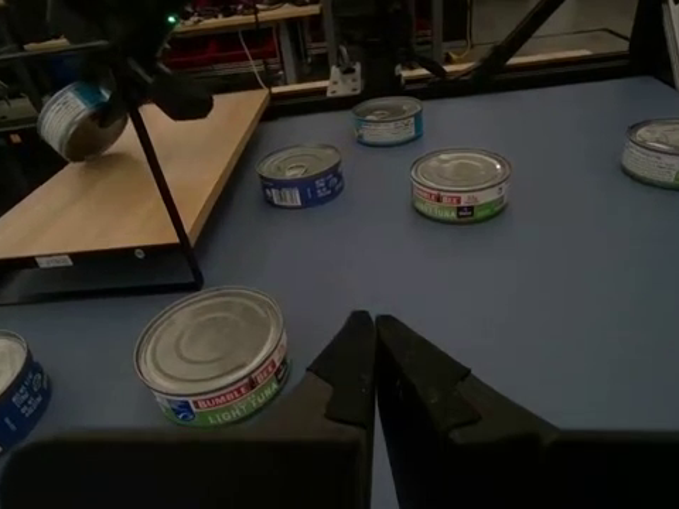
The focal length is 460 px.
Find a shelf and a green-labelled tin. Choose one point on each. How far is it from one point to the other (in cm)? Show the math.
Shelf: pixel (111, 198), depth ≈ 41.1 cm
Green-labelled tin: pixel (212, 357), depth ≈ 24.9 cm
Offset in the image plane ≈ 17.4 cm
Depth offset = 41.1 − 24.9 = 16.2 cm
Distance = √(offset in the image plane² + depth offset²) = √(17.4² + 16.2²) = 23.8 cm
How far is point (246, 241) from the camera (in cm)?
40.4
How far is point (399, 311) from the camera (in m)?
0.306
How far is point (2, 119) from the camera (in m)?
2.222
